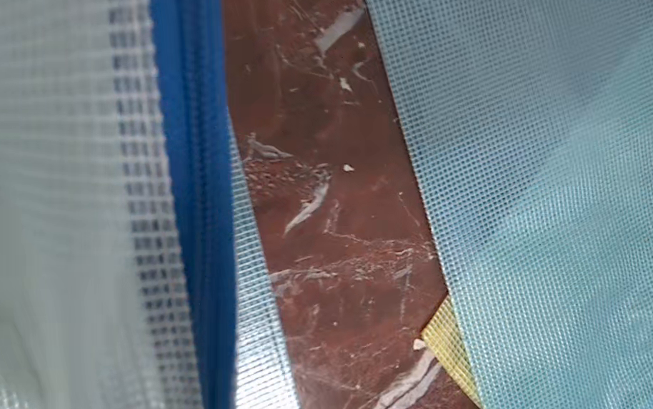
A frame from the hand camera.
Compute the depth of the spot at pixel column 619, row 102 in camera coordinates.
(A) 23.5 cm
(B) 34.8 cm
B
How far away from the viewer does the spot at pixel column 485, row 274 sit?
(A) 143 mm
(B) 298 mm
B
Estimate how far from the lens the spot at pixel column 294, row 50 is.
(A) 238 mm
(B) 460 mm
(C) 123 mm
A
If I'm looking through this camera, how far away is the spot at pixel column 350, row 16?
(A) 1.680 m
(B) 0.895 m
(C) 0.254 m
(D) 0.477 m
C
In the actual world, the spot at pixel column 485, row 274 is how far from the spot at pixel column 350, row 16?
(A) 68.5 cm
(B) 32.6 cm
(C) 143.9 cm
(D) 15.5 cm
D
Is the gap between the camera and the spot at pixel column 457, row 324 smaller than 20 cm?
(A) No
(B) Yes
A
